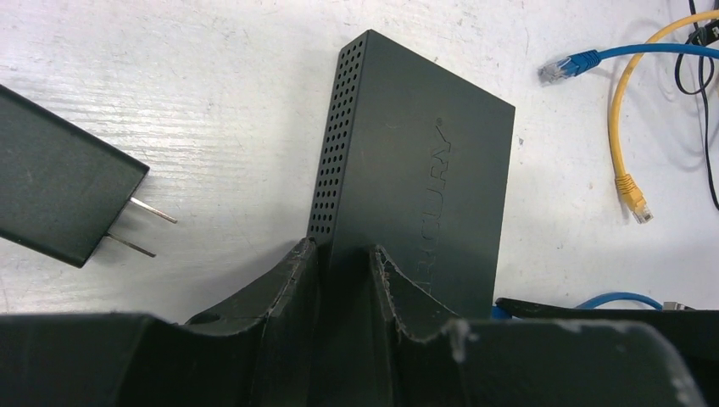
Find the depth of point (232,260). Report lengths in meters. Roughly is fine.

0.15

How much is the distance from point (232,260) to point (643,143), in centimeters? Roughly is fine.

38

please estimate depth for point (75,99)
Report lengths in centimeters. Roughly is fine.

12

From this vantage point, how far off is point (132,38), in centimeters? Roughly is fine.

13

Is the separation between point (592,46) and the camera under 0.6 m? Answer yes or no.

yes

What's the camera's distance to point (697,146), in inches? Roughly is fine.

16

